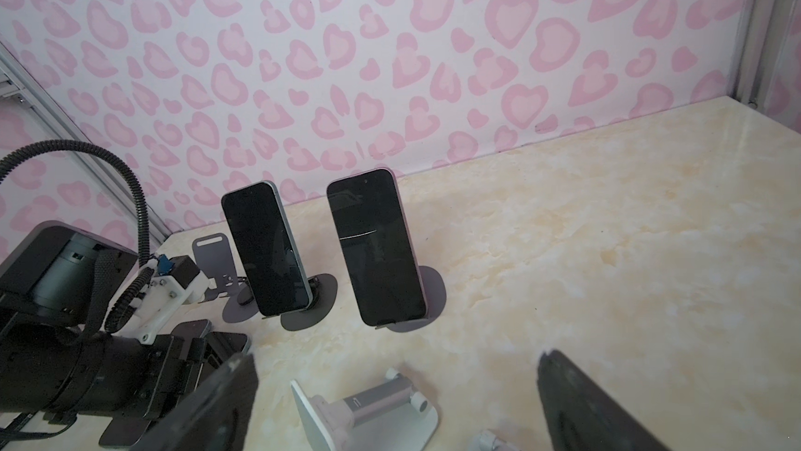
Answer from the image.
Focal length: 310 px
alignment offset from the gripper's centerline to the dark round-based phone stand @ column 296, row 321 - 12.4 cm left / 23.5 cm down.
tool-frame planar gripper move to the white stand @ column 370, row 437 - 1.9 cm left / 21.5 cm down.
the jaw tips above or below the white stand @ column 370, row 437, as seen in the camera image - Above.
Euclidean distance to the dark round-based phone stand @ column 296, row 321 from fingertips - 35.2 cm.
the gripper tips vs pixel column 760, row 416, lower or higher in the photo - Higher.
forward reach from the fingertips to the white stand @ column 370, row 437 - 9.2 cm.
